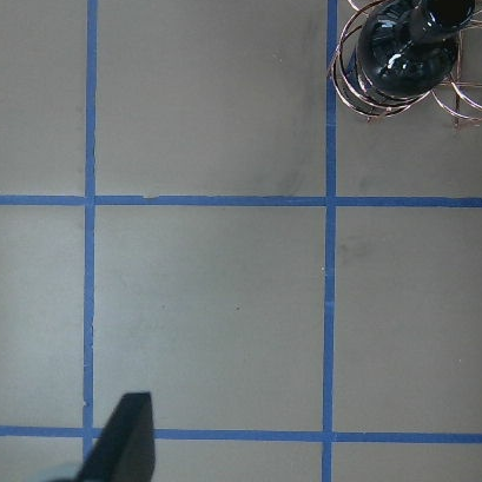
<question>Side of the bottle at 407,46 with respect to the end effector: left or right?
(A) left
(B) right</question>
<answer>B</answer>
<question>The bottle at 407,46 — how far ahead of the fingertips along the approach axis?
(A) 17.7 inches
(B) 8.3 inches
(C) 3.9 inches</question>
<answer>B</answer>
